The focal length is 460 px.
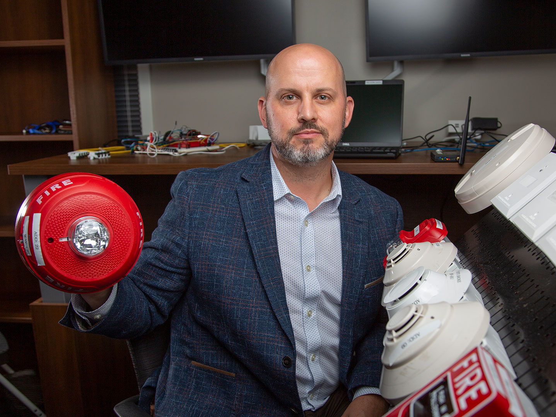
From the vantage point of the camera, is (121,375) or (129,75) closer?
(121,375)

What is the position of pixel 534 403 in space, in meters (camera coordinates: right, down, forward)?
(0.29, 0.22, 0.51)

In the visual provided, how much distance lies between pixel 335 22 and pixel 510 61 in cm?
83

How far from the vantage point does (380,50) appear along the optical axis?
2036 millimetres

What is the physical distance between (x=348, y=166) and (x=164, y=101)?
47.7 inches

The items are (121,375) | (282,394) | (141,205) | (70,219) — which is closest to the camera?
(70,219)

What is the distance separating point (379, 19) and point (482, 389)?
1.90 m

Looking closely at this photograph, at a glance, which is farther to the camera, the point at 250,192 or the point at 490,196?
the point at 250,192

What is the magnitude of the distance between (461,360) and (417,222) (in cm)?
174

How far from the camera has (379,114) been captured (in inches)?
74.2

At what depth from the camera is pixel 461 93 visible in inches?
83.6

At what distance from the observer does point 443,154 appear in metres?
1.65

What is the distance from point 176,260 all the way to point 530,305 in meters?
0.80

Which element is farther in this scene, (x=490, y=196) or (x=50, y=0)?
(x=50, y=0)

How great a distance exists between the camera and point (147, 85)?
2394 millimetres

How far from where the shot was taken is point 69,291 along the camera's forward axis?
2.49ft

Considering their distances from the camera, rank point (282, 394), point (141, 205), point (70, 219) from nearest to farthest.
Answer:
point (70, 219), point (282, 394), point (141, 205)

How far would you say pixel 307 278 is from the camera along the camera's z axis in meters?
1.18

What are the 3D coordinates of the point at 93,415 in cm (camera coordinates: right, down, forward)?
(-75, 85, 193)

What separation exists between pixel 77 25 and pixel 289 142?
4.46 feet

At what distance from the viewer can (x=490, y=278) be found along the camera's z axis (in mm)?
785

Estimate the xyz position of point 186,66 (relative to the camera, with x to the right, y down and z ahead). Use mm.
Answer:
(-460, -719, 2359)

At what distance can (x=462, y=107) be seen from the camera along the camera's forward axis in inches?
84.0
